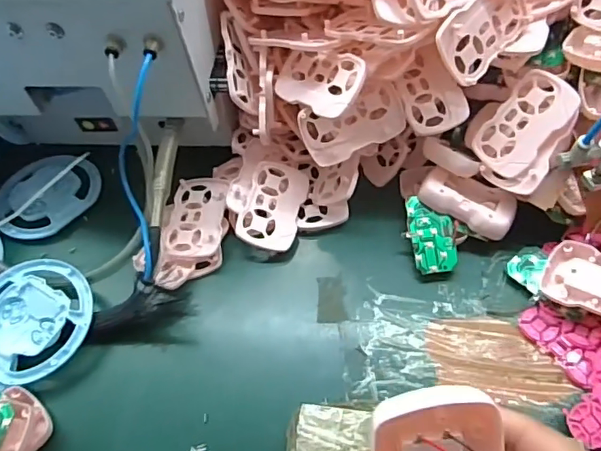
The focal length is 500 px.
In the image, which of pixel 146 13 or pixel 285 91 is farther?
pixel 285 91

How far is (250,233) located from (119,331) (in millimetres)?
138

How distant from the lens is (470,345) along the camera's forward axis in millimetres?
409

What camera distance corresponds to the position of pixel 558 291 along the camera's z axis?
403 mm

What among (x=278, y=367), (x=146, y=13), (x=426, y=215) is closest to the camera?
(x=146, y=13)

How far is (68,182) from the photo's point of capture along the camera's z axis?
53.8cm

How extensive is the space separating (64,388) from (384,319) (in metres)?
0.27

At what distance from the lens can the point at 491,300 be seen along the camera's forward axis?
42.8cm

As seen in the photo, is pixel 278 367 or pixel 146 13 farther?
pixel 278 367

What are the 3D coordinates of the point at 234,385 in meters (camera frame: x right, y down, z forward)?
(-0.052, 0.129, 0.407)

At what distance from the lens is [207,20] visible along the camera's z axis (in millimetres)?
436

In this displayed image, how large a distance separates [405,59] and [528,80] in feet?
0.37

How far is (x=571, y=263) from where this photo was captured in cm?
40.4

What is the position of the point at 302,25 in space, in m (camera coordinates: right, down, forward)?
(0.003, -0.187, 0.476)

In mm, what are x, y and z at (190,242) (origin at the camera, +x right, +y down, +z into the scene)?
(-100, 16, 470)

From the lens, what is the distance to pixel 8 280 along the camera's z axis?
0.46 m

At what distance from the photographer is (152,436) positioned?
0.40 metres

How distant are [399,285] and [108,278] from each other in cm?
27.9

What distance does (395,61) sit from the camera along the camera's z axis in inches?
15.97

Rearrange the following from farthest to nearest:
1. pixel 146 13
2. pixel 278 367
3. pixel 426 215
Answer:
pixel 426 215 → pixel 278 367 → pixel 146 13

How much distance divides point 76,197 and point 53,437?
23.2 cm

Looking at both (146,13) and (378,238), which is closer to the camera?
(146,13)

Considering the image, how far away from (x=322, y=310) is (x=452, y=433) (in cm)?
24.0
